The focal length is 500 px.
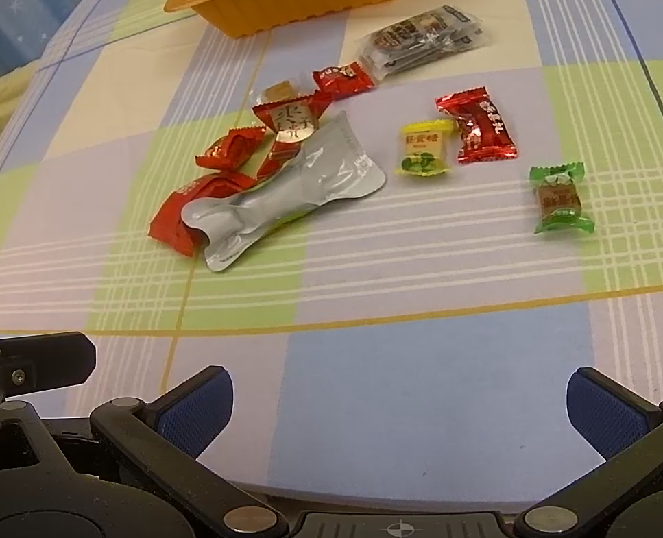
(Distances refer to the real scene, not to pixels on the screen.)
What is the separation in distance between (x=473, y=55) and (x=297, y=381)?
247mm

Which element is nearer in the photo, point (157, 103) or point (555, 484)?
point (555, 484)

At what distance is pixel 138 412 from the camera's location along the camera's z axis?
0.093 metres

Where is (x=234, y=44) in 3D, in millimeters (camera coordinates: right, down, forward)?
(-92, -198, 423)

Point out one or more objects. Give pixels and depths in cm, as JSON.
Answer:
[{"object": "orange tray", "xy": [299, 1], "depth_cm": 37.9}, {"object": "red packets", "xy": [173, 219], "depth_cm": 30.0}]

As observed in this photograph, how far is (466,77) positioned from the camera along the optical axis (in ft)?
1.044

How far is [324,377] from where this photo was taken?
24.6cm

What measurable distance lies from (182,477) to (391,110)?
29.1 centimetres

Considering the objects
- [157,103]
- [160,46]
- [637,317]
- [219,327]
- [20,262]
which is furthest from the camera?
[160,46]

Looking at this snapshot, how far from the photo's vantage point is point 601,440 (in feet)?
0.331

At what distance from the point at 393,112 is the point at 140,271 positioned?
194mm

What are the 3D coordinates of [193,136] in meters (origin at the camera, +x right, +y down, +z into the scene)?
(-0.107, -0.099, 0.371)

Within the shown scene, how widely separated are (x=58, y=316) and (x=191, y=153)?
15.2 centimetres

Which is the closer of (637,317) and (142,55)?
(637,317)

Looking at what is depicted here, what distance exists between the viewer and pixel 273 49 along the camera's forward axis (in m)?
0.399

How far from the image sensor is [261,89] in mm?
374

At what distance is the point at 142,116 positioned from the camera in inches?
16.04

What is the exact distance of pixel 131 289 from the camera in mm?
314
